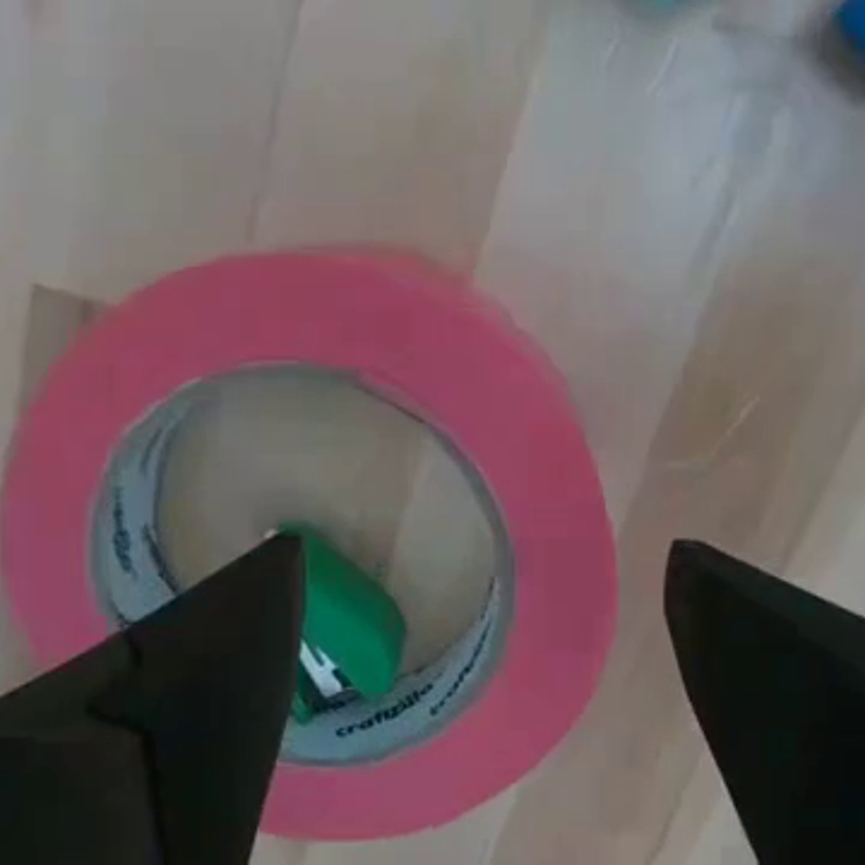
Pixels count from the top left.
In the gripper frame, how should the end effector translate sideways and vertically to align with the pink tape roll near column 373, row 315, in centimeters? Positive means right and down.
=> -1.7, -2.9
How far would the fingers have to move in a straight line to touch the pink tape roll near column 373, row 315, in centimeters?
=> 4.6
